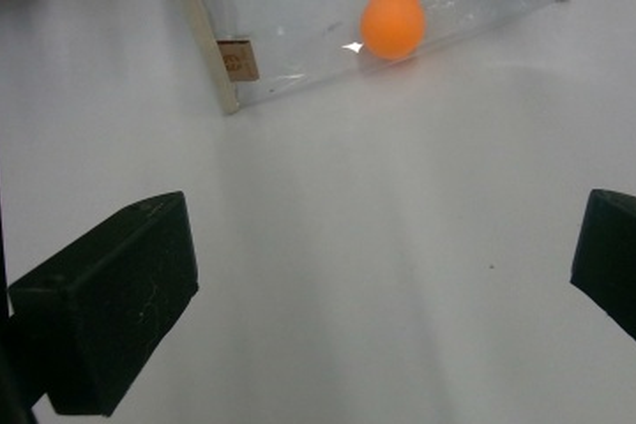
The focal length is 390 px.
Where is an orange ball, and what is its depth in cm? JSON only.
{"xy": [391, 27], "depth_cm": 22.9}
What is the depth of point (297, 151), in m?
0.25
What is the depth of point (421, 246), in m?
0.23
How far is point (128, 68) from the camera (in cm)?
26.9
